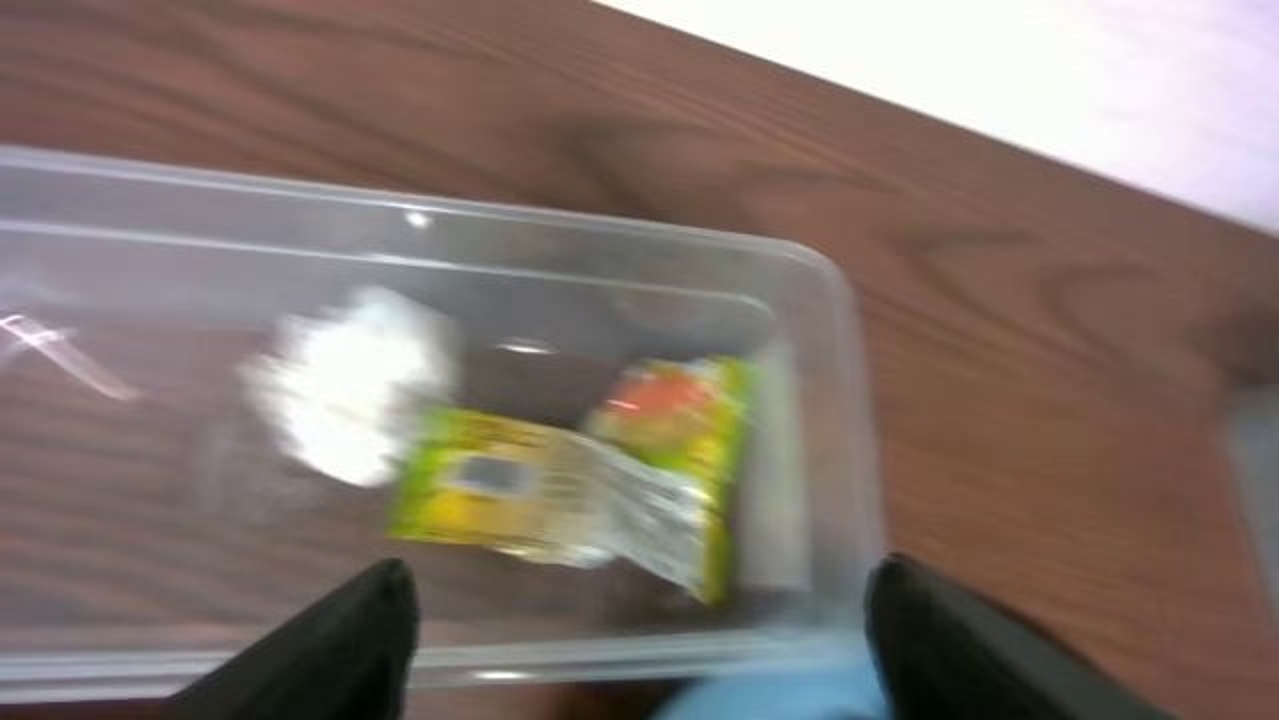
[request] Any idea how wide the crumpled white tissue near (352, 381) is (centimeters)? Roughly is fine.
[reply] 7 cm, roughly.
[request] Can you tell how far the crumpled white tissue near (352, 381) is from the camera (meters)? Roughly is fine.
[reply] 0.25 m, roughly.
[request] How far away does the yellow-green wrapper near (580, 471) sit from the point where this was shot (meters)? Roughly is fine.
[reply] Roughly 0.25 m from the viewpoint.
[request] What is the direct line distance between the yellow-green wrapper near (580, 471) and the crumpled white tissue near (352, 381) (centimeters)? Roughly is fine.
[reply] It's about 9 cm.
